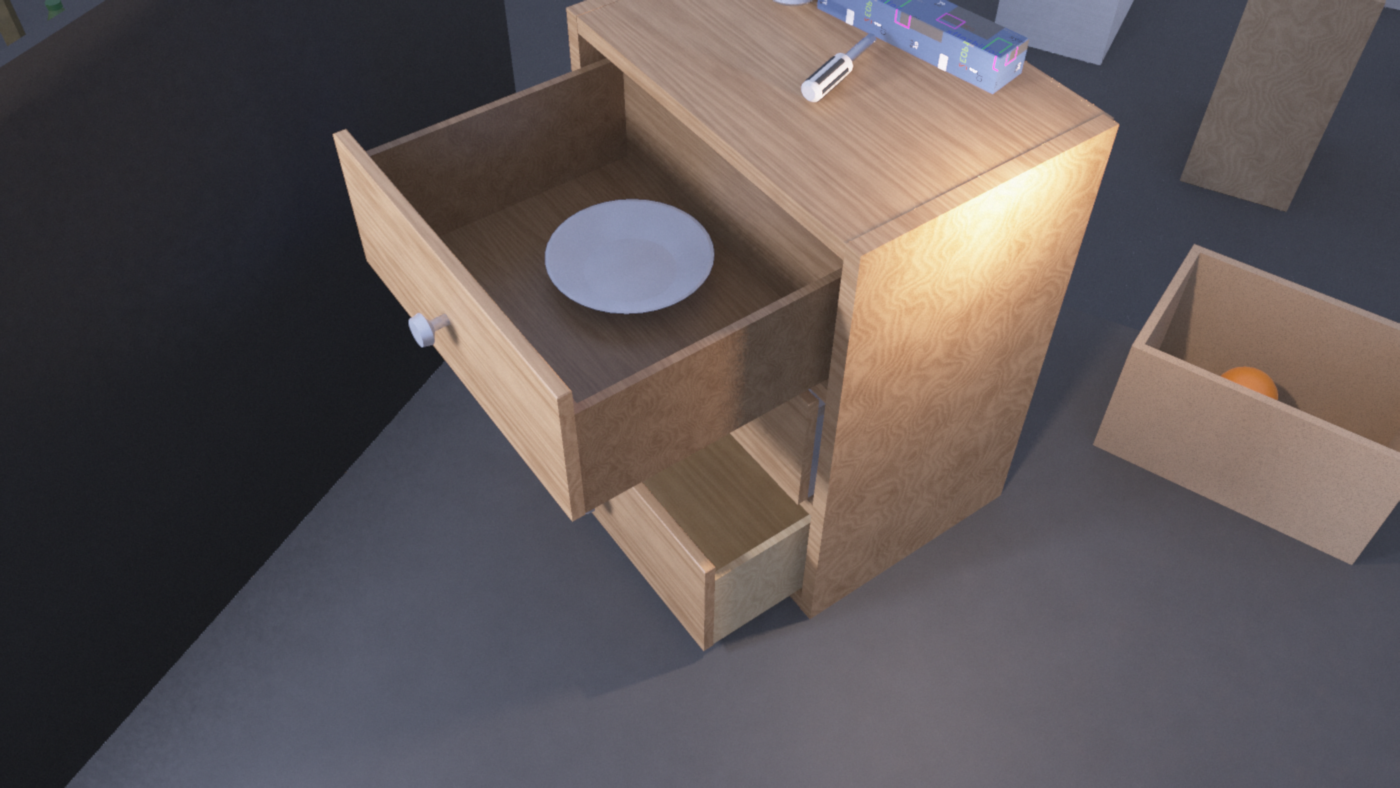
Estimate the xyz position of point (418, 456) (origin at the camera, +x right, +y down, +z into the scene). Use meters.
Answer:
(-0.331, 0.073, 1.426)

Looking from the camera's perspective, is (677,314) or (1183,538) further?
(1183,538)

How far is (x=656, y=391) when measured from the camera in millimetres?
899

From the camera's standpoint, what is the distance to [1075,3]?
3005 millimetres

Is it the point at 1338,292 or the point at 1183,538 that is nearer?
the point at 1183,538

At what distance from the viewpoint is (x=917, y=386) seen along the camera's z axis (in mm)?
1089

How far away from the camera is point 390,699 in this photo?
1.220 meters

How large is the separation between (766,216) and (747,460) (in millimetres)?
411

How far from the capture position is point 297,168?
1.437m

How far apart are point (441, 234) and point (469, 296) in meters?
0.279

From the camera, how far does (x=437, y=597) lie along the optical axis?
4.262 feet

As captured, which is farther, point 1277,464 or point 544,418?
point 1277,464

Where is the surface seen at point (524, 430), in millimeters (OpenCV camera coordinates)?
(-135, 28, 937)

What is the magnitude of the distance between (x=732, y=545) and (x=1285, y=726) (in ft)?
1.910

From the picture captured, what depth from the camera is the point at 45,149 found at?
1.115 meters

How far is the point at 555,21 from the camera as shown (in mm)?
3214

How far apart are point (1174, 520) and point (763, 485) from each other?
46.5 centimetres

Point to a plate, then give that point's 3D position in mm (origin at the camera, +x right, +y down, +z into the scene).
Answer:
(629, 256), at (-66, -128, 1132)
